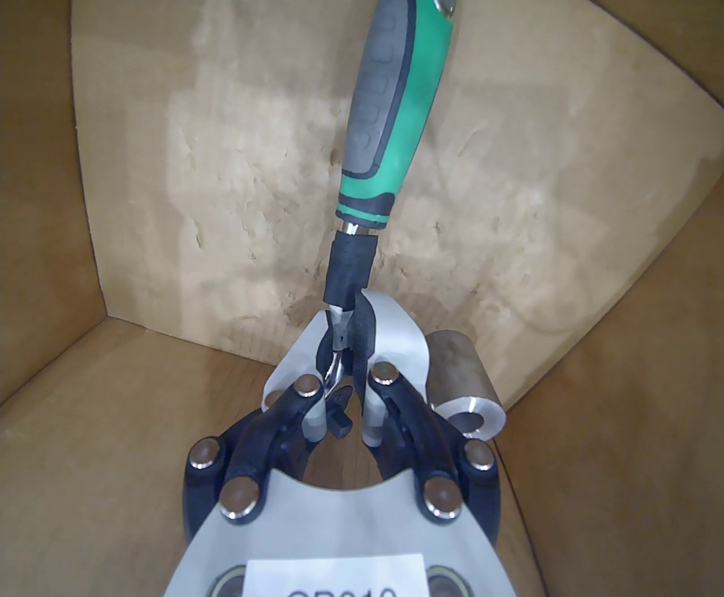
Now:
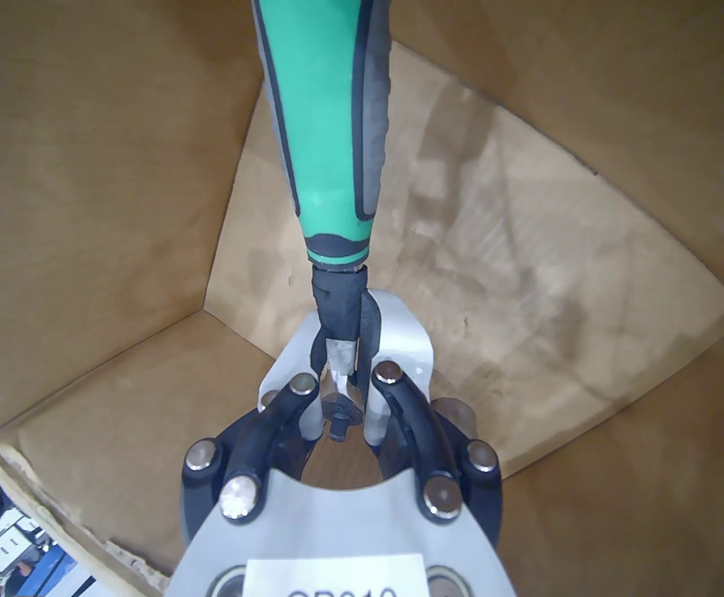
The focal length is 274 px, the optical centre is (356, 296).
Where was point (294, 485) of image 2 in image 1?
on the gripper
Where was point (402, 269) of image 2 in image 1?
hidden
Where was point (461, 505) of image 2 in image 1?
on the gripper
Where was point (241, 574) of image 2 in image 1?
on the gripper
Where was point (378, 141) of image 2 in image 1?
moved
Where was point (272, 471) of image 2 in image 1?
on the gripper
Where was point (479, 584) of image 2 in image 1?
on the gripper
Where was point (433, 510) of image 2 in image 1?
on the gripper
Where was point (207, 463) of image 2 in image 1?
on the gripper
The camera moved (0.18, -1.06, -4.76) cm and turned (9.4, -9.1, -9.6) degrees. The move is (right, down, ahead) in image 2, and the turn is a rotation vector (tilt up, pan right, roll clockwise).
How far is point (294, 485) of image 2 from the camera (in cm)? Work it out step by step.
In image 1: it moves with the camera, so can't triangulate
Depth by eye ≈ 6.0 cm
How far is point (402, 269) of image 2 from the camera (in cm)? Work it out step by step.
In image 1: hidden, so can't triangulate
Depth by eye ≈ 18.0 cm
